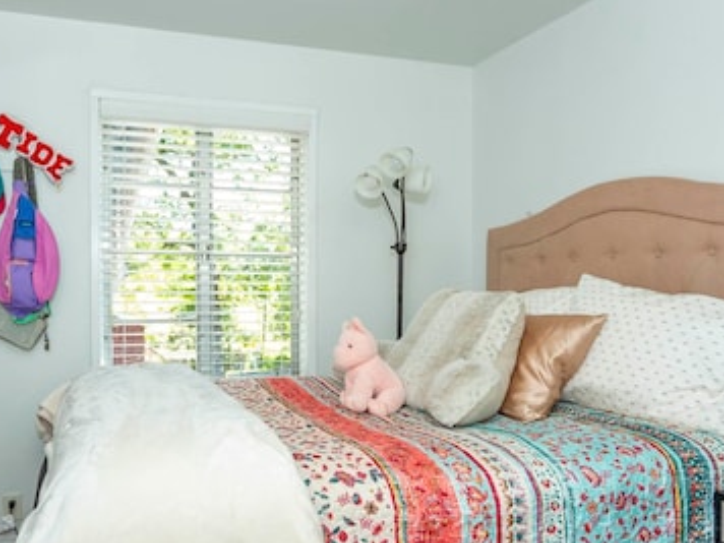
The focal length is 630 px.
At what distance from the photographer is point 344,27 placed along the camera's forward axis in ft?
10.1

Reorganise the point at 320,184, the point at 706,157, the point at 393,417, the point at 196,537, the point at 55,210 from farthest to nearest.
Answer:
the point at 320,184
the point at 55,210
the point at 706,157
the point at 393,417
the point at 196,537

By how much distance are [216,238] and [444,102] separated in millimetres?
1531

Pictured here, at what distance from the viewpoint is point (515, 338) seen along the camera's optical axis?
2119mm

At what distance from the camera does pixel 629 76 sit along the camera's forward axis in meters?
2.73

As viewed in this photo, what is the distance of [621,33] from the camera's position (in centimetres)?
277

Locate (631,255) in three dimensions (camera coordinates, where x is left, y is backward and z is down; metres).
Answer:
(-1.02, -2.56, -0.06)

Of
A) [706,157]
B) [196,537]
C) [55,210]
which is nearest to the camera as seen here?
[196,537]

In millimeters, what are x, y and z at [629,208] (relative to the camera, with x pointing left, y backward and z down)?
(-1029, -2602, -243)

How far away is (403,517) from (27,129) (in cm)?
248

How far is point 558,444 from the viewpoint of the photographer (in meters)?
1.69

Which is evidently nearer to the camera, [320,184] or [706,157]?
[706,157]

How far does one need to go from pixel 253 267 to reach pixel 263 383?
36.1 inches

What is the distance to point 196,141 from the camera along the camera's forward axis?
3.15 m

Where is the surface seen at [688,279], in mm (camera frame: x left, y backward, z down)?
(-1119, -2331, 32)

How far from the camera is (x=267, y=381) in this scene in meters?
2.56

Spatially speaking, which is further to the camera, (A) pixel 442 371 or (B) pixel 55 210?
(B) pixel 55 210

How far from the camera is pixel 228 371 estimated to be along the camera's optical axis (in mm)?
3207

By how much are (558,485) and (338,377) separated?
4.43ft

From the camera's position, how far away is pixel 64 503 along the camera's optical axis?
3.58 ft

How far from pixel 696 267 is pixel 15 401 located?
2832 mm

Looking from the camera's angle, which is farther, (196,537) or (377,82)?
(377,82)

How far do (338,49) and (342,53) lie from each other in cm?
5
